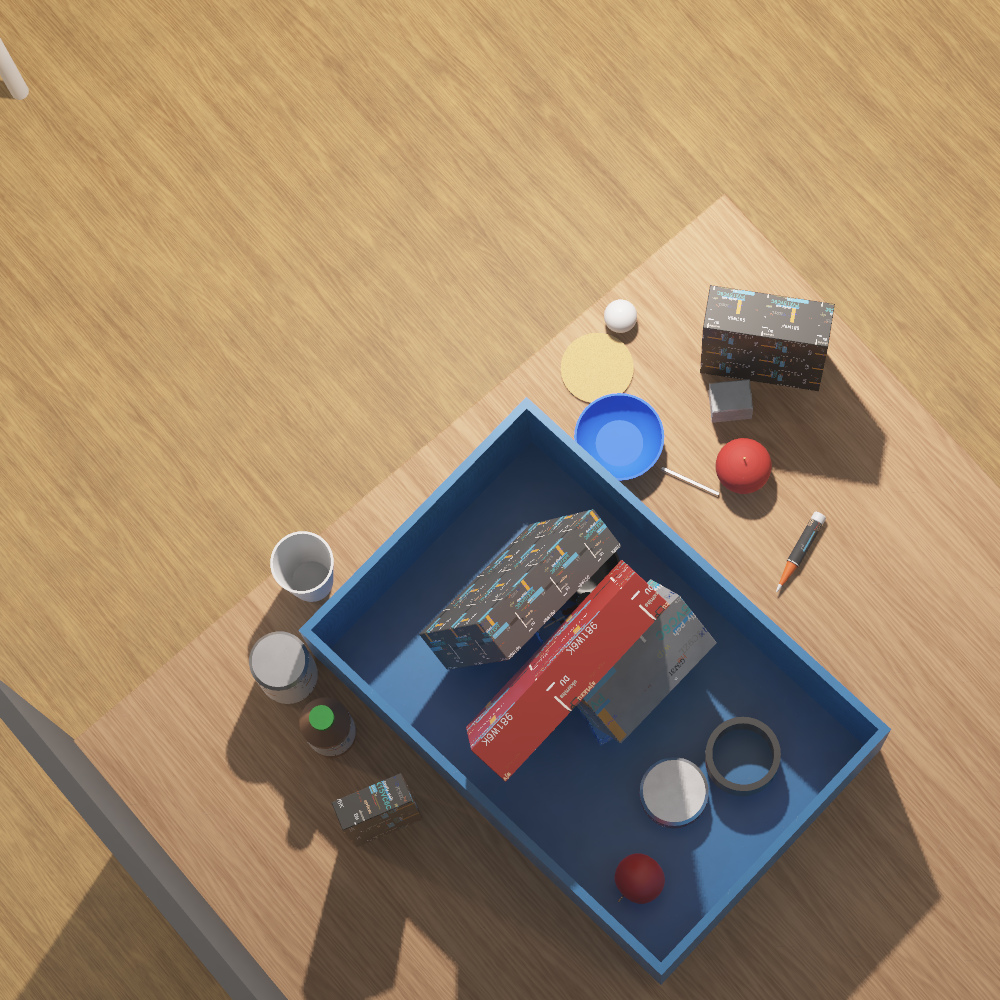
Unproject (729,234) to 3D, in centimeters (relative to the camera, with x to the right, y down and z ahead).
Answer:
(29.8, -34.5, 390.3)

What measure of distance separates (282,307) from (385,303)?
0.519ft

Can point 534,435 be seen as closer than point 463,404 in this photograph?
Yes

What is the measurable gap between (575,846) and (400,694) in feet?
0.957

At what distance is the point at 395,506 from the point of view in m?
3.842

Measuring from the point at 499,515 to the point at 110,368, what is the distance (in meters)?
0.992

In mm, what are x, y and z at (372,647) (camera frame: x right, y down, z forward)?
(-161, 186, 3799)

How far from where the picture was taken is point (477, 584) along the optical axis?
370.5 cm

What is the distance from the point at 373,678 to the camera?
12.435 ft

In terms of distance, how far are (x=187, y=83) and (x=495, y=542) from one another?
47.97 inches

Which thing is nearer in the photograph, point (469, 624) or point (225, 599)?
point (469, 624)

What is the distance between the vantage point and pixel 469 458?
3.676m

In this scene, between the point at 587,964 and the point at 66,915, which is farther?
the point at 66,915

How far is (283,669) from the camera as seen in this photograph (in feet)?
12.104

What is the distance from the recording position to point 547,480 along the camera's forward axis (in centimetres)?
383.7

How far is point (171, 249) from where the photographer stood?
4632 mm

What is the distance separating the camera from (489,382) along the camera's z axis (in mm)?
4560
